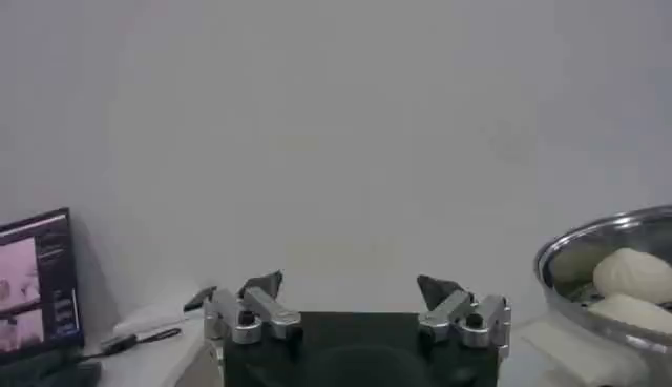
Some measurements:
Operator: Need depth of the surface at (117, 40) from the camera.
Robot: 60.7 cm
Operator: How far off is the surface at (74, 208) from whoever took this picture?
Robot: 64.8 cm
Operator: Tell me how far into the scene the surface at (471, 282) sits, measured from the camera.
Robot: 63.0 cm
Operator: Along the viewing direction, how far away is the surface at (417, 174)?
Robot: 60.7 cm
